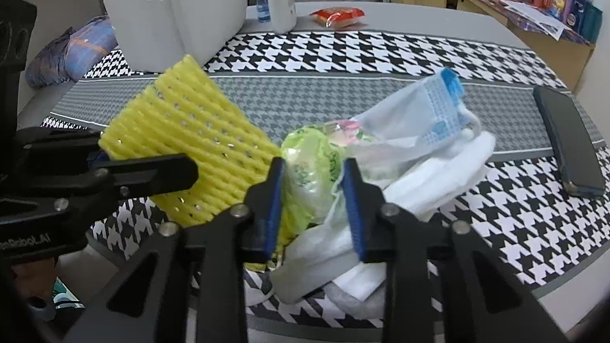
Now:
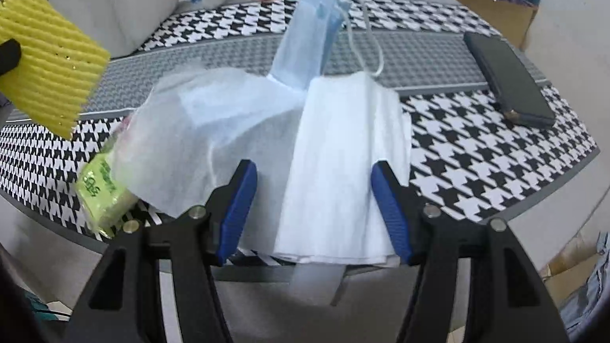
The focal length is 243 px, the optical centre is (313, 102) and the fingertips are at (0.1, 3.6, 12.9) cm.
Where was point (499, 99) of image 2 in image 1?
[561, 167]
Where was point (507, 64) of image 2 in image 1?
[571, 127]
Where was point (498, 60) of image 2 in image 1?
[564, 121]
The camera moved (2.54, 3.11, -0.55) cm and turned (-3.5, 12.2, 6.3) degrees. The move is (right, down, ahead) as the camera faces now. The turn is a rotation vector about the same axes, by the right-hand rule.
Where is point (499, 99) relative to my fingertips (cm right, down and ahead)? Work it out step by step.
Same point in image 1: (561, 167)
Lens distortion: too large to triangulate
Depth by eye ≈ 17.9 cm
Right of the camera ≈ 17.5 cm
Down from the camera ≈ -0.3 cm
Offset = (right, down, depth) - fingertips = (17.5, -0.3, 17.9) - (0.1, 3.6, 12.9) = (17.4, -3.9, 5.0) cm
Would closing now pinch that exact spot? no
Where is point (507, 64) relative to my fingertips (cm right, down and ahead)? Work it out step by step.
Same point in image 1: (571, 127)
Lens distortion: too large to triangulate
Depth by eye ≈ 21.3 cm
Right of the camera ≈ 22.5 cm
Down from the camera ≈ -4.4 cm
Offset = (right, down, depth) - fingertips = (22.5, -4.4, 21.3) - (0.1, 3.6, 12.9) = (22.4, -8.0, 8.4) cm
Would closing now pinch that exact spot? no
